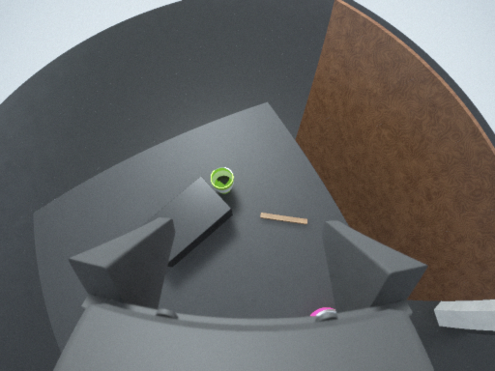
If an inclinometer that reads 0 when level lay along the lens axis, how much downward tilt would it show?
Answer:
67°
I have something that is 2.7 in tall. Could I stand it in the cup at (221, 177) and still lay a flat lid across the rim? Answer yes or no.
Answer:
No
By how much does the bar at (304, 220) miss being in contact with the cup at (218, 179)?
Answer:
3.4 in
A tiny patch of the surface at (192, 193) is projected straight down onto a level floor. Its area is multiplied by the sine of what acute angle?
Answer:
90°
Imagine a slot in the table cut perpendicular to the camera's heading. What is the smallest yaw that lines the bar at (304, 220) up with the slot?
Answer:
9°
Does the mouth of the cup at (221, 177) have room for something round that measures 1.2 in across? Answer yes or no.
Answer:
Yes
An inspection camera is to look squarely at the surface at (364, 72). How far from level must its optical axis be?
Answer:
0°
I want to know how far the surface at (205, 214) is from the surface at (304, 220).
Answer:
8.6 in
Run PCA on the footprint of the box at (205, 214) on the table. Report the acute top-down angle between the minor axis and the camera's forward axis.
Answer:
43°
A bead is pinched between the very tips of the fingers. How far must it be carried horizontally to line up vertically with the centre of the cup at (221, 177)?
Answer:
7.4 in
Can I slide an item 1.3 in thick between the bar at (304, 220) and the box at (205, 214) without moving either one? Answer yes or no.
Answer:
Yes
